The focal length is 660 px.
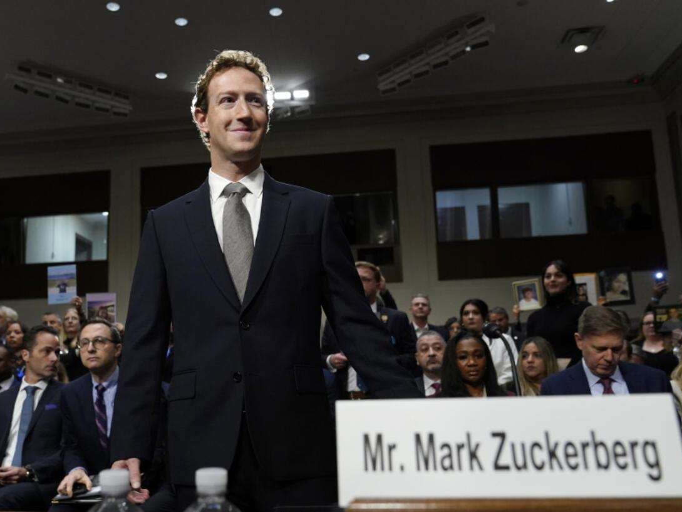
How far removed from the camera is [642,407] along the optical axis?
67cm

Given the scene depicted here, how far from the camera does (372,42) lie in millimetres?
7715

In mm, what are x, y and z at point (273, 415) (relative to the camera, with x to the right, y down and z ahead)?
(-124, 295, 1227)

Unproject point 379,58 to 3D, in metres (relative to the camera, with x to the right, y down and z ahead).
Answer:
(0.47, -2.43, 8.13)

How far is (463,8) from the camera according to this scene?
704 centimetres

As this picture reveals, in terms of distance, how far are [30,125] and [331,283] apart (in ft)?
32.1

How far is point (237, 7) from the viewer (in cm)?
690

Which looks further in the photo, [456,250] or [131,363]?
[456,250]

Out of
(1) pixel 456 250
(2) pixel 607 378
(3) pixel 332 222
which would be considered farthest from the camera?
(1) pixel 456 250

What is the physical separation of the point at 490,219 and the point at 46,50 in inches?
240

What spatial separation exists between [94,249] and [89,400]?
23.5 ft

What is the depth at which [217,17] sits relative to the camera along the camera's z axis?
7097 mm

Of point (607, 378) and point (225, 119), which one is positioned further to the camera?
point (607, 378)

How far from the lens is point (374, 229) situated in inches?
380

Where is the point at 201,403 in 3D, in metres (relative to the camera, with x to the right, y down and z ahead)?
(-0.26, 0.28, 1.24)

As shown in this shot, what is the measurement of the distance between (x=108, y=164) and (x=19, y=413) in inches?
274

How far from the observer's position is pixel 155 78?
27.7 ft

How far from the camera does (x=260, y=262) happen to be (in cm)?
131

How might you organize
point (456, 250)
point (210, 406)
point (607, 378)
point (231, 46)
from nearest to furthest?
point (210, 406)
point (607, 378)
point (231, 46)
point (456, 250)

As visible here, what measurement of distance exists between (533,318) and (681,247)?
5530mm

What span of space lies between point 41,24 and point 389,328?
5.35 meters

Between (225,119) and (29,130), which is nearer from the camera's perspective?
(225,119)

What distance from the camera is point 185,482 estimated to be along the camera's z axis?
121 centimetres
